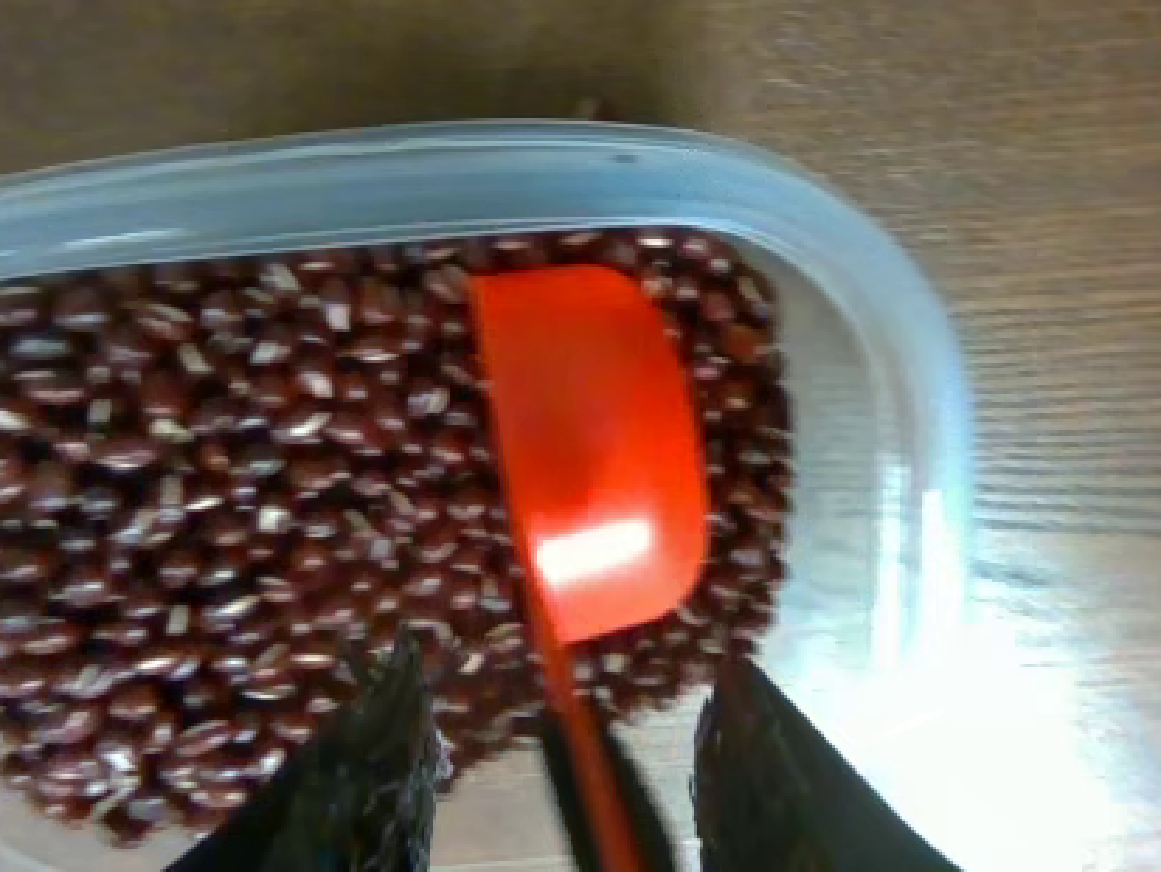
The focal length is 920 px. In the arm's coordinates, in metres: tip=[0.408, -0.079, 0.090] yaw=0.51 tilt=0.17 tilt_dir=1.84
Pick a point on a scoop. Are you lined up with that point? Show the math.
Scoop: at (597, 434)
Where the gripper would land: (568, 525)
Gap right in the image ≈ 0.004 m
Gap up in the image ≈ 0.014 m
Image right, in the arm's axes = (cos(yaw), sin(yaw)) = (cos(0.51), sin(0.51)) = (0.873, 0.488)
Image up, in the arm's axes = (-sin(yaw), cos(yaw)) = (-0.488, 0.873)
Move = gap right * image right + gap up * image up = 0.004 * (0.873, 0.488) + 0.014 * (-0.488, 0.873) = (-0.003, 0.014) m
Goal = tip + move = (0.408, -0.079) + (-0.003, 0.014) = (0.405, -0.065) m
Distance to move = sqrt((-0.003)^2 + 0.014^2) = 0.014 m
Lined up (within 0.02 m)? 0.014 < 0.02, so yes
